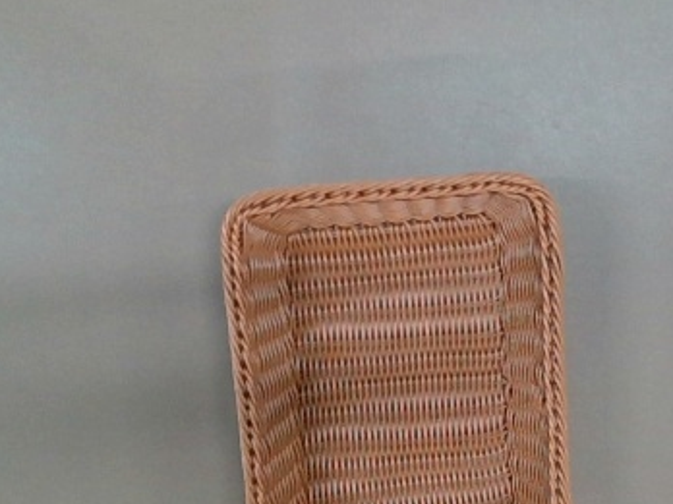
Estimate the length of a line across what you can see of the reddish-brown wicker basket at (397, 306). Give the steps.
Real span ~ 24.0 cm
Edges: (240, 413), (562, 388)
Span in pixels = sqrt((562 - 240)**2 + (413 - 388)**2) = 323 px
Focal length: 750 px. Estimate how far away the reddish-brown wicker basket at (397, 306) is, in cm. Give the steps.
Depth = focal length * real span / span in pixels = 750 * 24.0 / 323 = 55.7 cm
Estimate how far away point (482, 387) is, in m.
0.61
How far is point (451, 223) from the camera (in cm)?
59.7
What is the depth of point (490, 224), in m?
0.59
